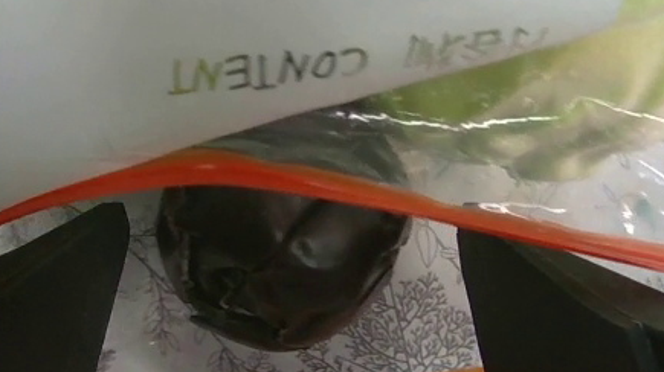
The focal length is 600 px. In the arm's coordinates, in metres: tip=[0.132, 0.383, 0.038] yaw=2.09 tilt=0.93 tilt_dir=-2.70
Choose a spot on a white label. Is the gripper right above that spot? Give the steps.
White label: at (31, 28)
Where the gripper would land: (289, 219)
Gap right in the picture ≈ -0.040 m
Gap up in the picture ≈ 0.030 m
Picture right, in the arm's axes = (cos(yaw), sin(yaw)) = (cos(2.09), sin(2.09)) = (-0.496, 0.868)
Picture up, in the arm's axes = (-sin(yaw), cos(yaw)) = (-0.868, -0.496)
Move = gap right * picture right + gap up * picture up = -0.040 * (-0.496, 0.868) + 0.030 * (-0.868, -0.496) = (-0.006, -0.050) m
Target = tip + move = (0.132, 0.383) + (-0.006, -0.050) = (0.126, 0.333) m
Distance to move = sqrt((-0.006)^2 + (-0.050)^2) = 0.050 m
Lined up (within 0.02 m)? 0.050 >= 0.02, so no
